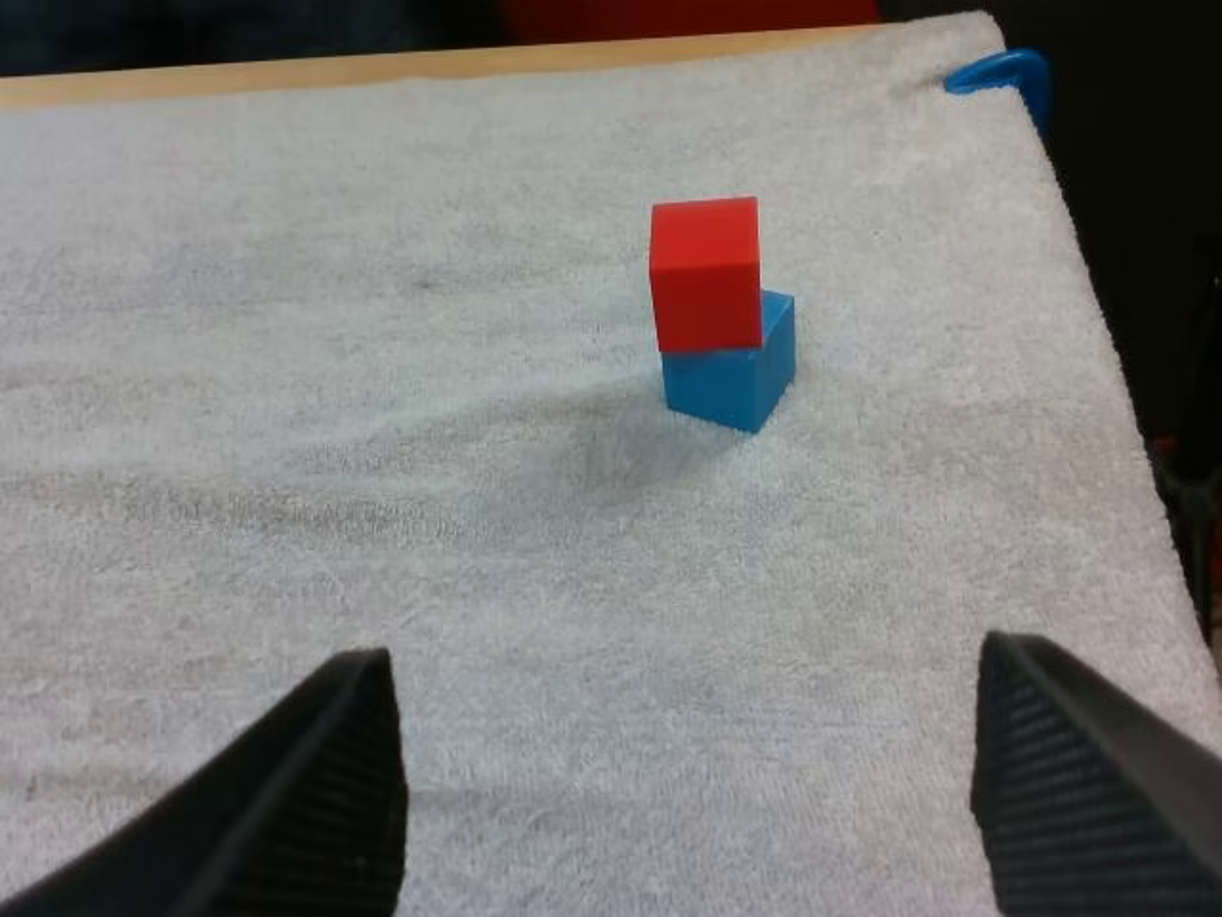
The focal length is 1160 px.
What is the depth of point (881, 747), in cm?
35.1
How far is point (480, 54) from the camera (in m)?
0.686
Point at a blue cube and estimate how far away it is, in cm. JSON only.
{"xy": [722, 386], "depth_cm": 44.0}
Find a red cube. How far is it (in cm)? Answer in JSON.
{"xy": [707, 239], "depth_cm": 41.2}
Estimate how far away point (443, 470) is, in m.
0.449
